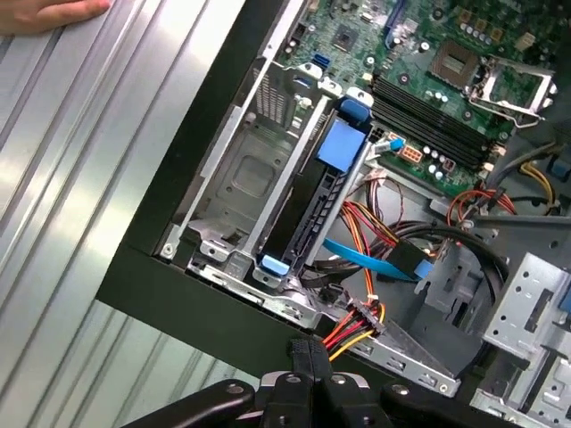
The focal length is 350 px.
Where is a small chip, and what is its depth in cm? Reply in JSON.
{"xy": [345, 37], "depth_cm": 34.7}
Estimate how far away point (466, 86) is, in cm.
35.5
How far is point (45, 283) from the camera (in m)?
0.361
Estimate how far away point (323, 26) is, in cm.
34.8
